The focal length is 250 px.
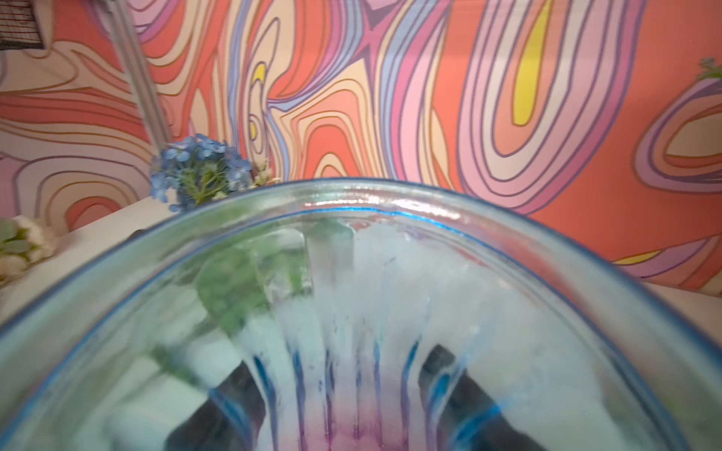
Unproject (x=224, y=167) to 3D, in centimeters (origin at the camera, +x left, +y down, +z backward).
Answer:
(23.5, -10.5, -49.0)

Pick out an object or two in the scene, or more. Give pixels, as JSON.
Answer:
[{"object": "vase", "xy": [352, 207]}]

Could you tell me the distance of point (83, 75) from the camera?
490mm

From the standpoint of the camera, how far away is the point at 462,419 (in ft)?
0.22

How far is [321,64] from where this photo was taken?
0.43 m

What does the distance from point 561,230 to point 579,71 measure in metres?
0.21

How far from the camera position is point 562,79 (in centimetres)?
32.3

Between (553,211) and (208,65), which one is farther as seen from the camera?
(208,65)

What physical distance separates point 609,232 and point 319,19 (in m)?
0.53

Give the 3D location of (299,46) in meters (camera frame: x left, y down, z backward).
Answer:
(0.079, -0.285, -0.430)

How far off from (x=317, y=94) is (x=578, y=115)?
38.7 cm

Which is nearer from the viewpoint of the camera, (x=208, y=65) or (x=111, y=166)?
(x=208, y=65)

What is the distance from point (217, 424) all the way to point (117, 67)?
0.74m

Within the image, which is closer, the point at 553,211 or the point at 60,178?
the point at 553,211

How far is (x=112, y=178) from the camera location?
563 millimetres

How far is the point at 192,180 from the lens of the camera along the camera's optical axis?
0.48 meters

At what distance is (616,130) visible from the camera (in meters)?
0.32

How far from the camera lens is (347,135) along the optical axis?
464 millimetres
